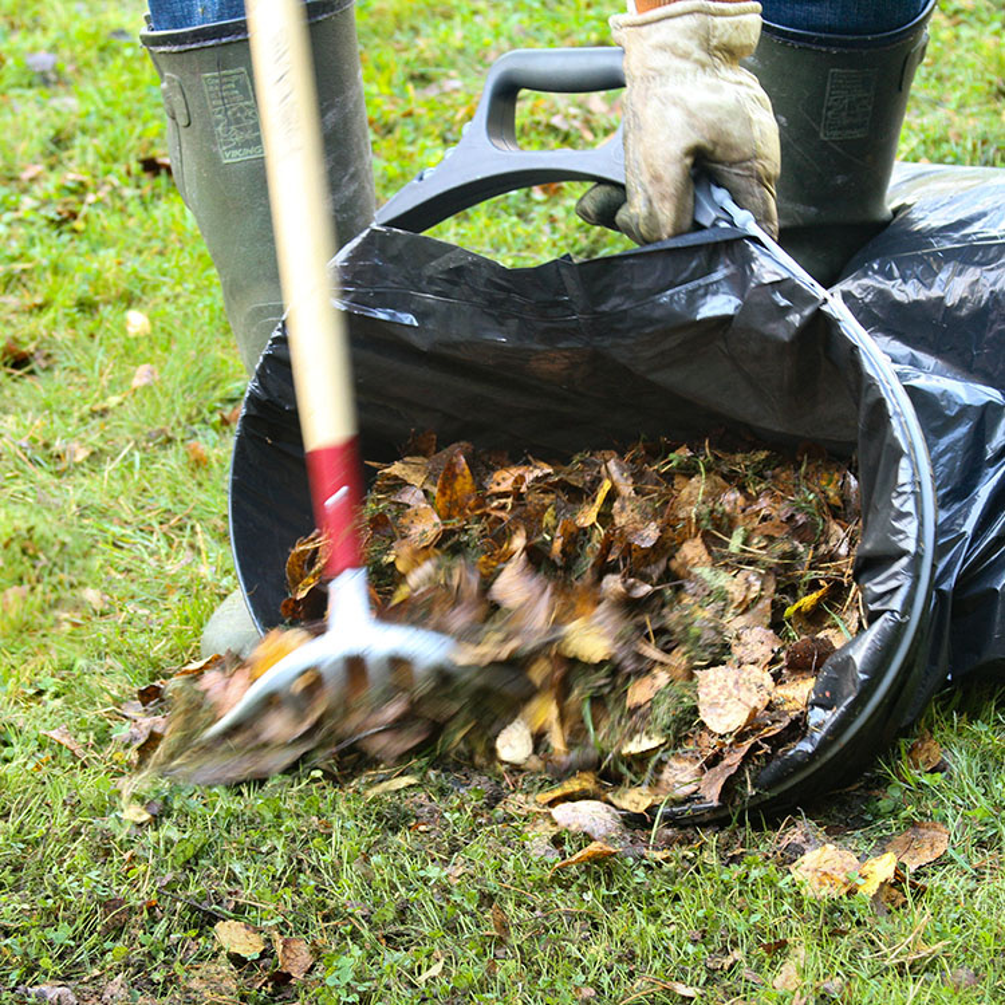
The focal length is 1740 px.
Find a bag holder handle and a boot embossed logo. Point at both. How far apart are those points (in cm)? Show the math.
Bag holder handle: pixel (500, 145), depth ~ 125.8 cm
Boot embossed logo: pixel (233, 114), depth ~ 126.1 cm
Difference in the image plane ~ 19.5 cm
Depth difference = 126.1 - 125.8 = 0.3 cm
Total distance = sqrt(difference in the image plane**2 + depth difference**2) = sqrt(19.5**2 + 0.3**2) = 19.5 cm
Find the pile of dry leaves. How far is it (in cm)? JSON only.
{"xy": [578, 619], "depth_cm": 106.8}
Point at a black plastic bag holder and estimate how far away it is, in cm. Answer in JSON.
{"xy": [686, 307], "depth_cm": 110.7}
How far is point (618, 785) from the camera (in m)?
1.053
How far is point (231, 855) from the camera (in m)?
1.025
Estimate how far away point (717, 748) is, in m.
1.021
